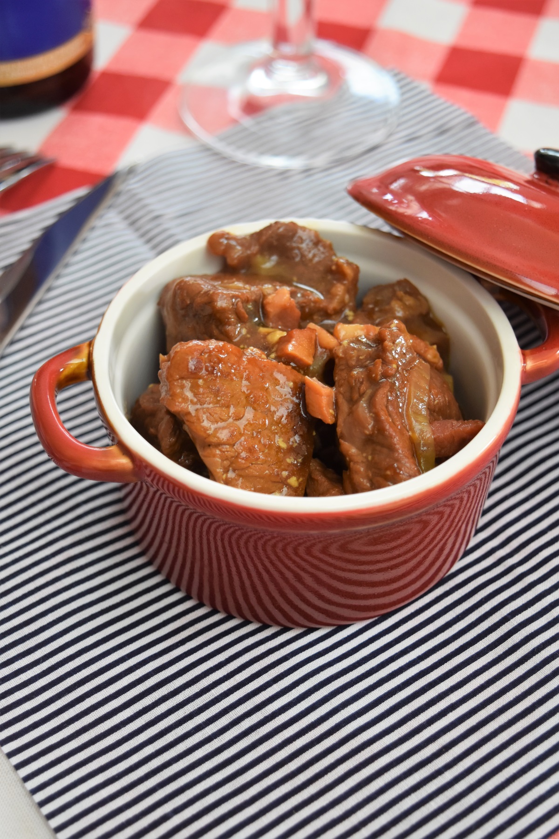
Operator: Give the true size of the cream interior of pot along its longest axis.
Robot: Best guess, 9.4 cm.
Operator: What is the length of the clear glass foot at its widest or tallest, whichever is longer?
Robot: 7.6 cm.
